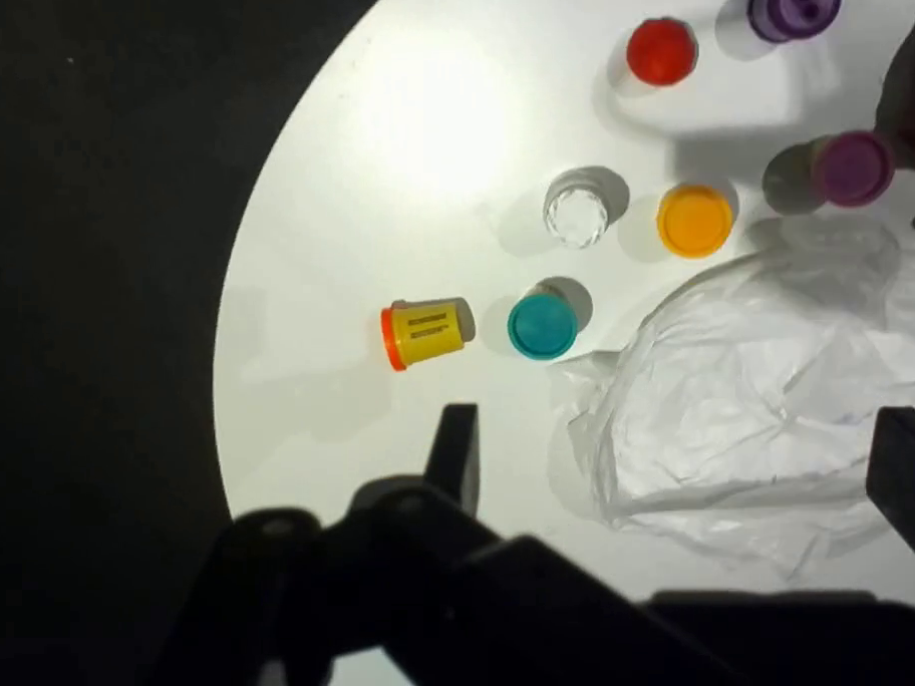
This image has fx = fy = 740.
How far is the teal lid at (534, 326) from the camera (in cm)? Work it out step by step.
Actual size ≈ 5.0 cm
Edges: (508, 326), (577, 326)
Size in the image = 577 - 508 = 69 px
Distance = focal length · actual size / size in the image = 740 · 5.0 / 69 = 53.6 cm
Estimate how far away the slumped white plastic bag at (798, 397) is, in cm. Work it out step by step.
Actual size ≈ 23.2 cm
Edges: (726, 265), (872, 533)
Size in the image = √((872 - 726)² + (533 - 265)²) = 305 px
Distance = focal length · actual size / size in the image = 740 · 23.2 / 305 = 56.3 cm
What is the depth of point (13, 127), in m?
1.32
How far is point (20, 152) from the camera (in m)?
1.33
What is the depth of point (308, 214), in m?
0.57
